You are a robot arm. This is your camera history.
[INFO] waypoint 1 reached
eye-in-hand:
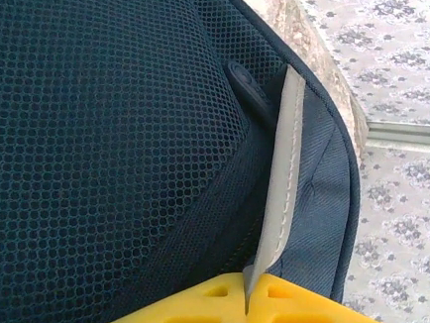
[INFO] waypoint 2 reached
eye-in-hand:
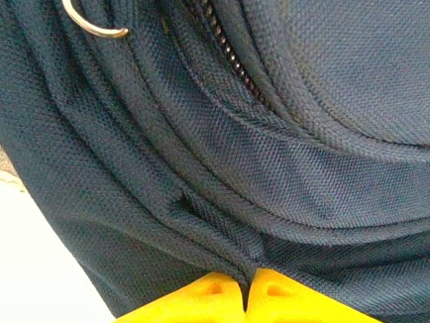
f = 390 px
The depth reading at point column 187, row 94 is 89 mm.
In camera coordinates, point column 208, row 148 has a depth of 93 mm.
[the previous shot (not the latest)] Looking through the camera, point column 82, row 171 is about 102 mm away.
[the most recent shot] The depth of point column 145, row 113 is 92 mm.
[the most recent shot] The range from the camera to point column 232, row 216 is 98 mm.
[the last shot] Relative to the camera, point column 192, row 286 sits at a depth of 83 mm.
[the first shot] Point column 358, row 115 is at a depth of 716 mm.
